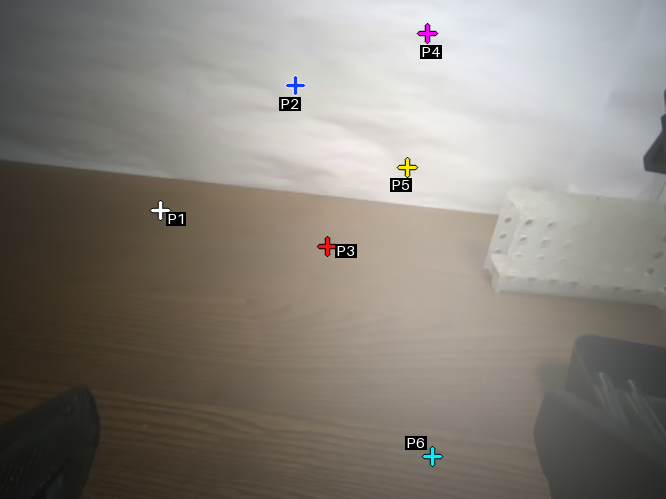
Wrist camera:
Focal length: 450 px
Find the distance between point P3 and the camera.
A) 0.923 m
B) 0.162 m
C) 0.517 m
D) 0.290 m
C

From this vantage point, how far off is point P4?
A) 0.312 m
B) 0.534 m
B

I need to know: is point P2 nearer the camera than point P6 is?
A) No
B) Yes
A

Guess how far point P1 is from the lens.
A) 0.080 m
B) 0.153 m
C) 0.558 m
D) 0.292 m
C

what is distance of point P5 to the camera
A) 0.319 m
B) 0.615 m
B

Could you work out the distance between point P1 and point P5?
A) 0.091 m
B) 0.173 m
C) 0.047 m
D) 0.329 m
D

